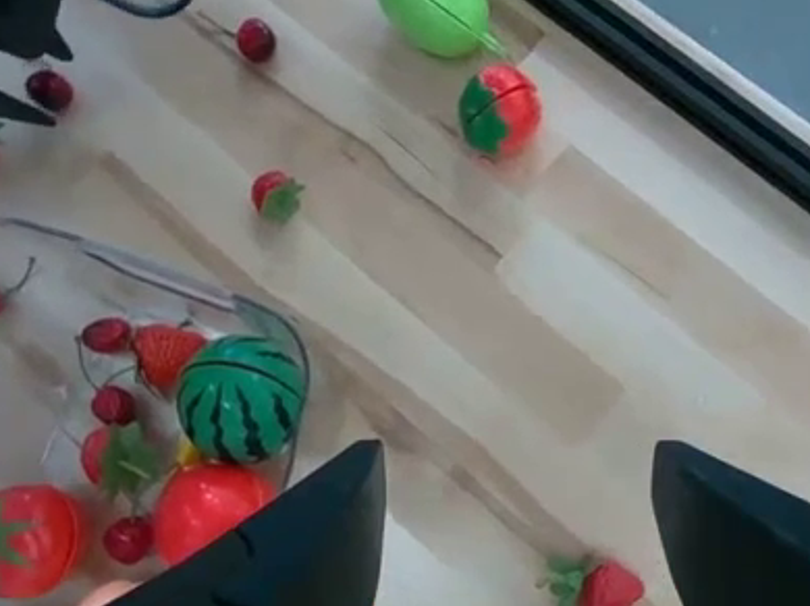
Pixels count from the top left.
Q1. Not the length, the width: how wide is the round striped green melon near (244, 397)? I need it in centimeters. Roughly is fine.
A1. 6

